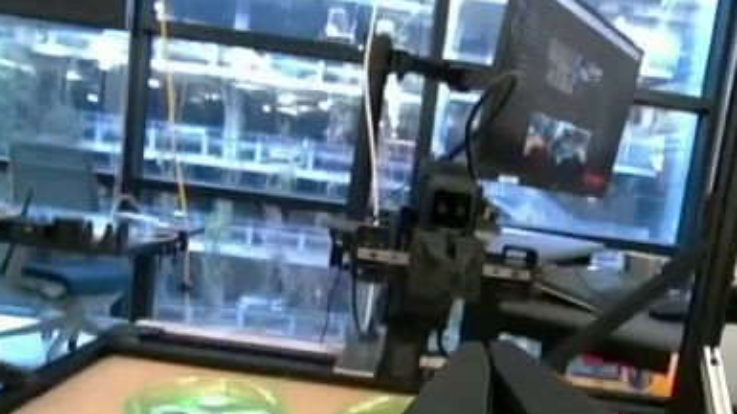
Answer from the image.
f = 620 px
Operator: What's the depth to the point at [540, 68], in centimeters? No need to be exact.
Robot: 113 centimeters
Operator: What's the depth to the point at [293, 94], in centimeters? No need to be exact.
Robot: 359 centimeters
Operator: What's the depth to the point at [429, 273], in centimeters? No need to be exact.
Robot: 58 centimeters
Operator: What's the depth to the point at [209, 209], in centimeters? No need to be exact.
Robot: 363 centimeters
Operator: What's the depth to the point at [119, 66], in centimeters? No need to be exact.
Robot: 366 centimeters
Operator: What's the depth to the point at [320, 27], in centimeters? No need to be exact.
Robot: 357 centimeters
